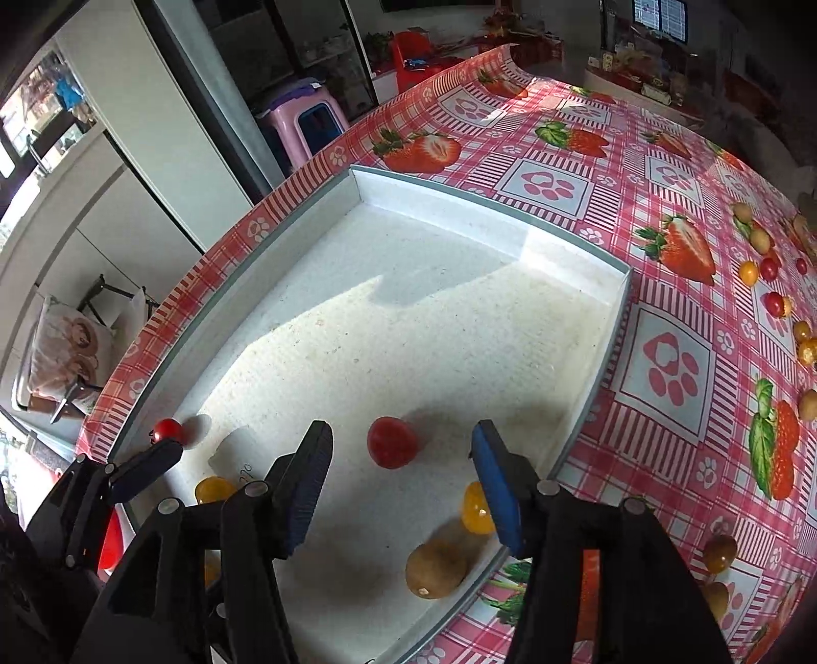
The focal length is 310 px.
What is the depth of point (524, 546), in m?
0.06
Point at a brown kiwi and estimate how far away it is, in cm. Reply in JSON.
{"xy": [437, 570], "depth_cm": 10.0}
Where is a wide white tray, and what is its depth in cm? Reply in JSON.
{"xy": [511, 215], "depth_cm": 16.4}
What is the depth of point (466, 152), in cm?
25.8
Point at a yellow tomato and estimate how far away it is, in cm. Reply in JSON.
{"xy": [475, 508], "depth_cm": 11.3}
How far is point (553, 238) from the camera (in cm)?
15.5
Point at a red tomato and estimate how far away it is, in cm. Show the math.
Location: (391, 442)
Edges: (376, 419), (406, 465)
Size in the image = √((406 - 376)² + (465 - 419)²) = 55 px
Physical size ≈ 2.4 cm
Depth = focal length · physical size / size in the image = 310 · 2.4 / 55 = 13.5 cm
